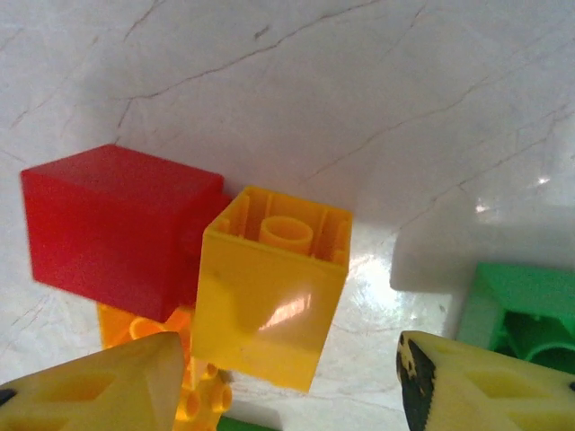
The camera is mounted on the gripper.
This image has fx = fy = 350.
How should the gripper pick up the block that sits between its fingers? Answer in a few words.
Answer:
Grip its opposite sides gently
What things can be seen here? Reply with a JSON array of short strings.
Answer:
["red block", "yellow-orange block with a tube inside", "orange block with studs", "green block", "green piece at the bottom edge", "gripper fingers", "marbled surface"]
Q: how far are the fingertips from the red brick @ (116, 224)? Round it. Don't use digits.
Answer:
Two inches.
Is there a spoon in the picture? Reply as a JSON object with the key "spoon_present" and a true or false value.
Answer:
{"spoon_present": false}
